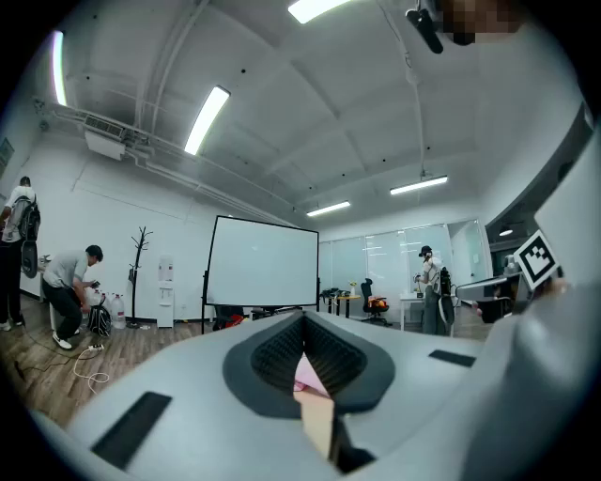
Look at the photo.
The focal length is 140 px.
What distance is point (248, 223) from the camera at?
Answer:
Its depth is about 1.44 m.
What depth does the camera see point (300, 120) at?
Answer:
Its depth is about 2.08 m.
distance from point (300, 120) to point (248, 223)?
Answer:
It comes to 2.16 m.
